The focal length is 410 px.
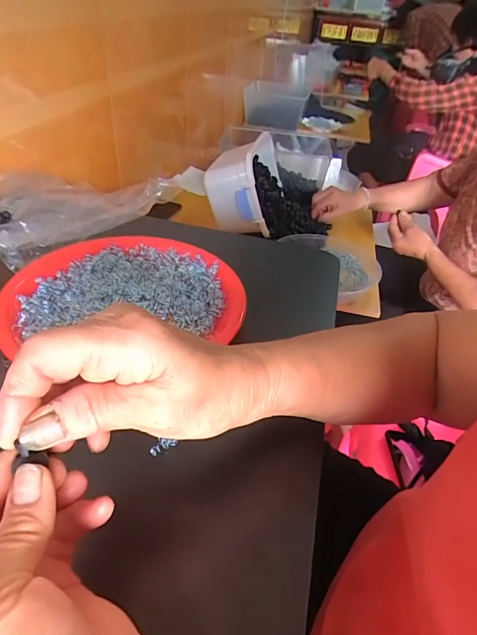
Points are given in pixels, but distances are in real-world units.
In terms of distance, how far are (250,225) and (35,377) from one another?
0.79 metres

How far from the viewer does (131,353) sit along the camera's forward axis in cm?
18.2

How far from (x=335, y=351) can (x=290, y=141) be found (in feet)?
3.90

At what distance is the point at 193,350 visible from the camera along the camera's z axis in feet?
0.65

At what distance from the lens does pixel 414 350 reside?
31.3 centimetres

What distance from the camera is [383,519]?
29.3 cm

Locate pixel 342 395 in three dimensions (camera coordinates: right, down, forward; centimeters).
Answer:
(7.1, 5.4, 28.1)

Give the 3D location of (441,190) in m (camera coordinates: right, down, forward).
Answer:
(0.559, -0.350, 1.129)

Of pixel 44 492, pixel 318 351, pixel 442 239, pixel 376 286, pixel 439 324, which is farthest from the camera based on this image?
pixel 442 239

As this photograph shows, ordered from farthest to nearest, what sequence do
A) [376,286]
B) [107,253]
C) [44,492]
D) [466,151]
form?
[466,151], [376,286], [107,253], [44,492]

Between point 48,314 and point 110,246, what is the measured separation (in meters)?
0.12

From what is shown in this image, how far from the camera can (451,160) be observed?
6.936 feet

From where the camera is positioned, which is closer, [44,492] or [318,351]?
[44,492]

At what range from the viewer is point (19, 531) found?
164 mm

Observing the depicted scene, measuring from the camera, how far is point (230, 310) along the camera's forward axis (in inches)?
16.18

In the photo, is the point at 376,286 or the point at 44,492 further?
the point at 376,286

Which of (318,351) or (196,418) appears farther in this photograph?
(318,351)

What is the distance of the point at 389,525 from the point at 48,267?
399mm

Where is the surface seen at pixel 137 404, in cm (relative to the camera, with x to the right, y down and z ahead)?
(-4.6, 4.0, 18.6)

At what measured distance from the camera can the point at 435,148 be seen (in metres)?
2.07

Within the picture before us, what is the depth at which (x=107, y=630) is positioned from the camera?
158 millimetres

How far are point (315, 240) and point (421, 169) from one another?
54.02 inches

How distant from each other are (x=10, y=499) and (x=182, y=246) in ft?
1.15
